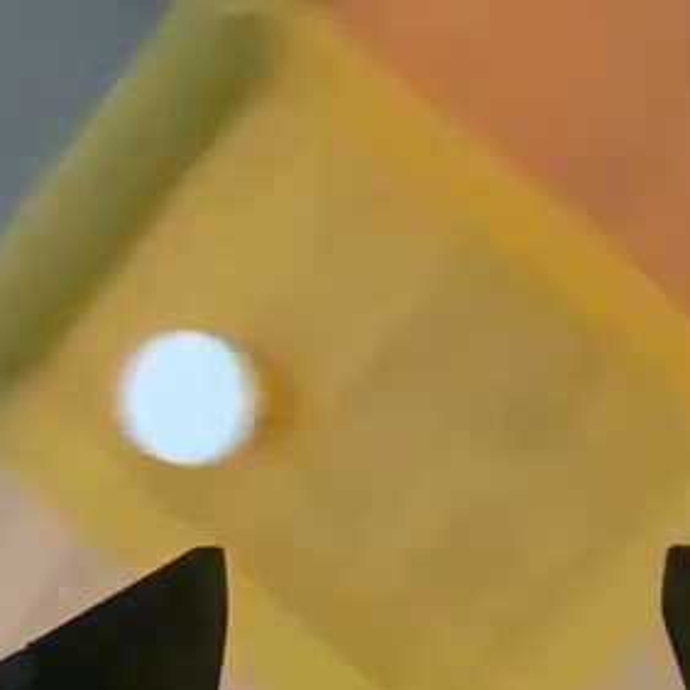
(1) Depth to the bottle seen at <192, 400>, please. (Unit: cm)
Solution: 26.2 cm.
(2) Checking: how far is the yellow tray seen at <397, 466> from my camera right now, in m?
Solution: 0.325 m.
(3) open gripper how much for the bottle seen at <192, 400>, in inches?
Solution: 1.8 in.
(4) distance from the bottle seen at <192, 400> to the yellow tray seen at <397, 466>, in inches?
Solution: 3.8 in.
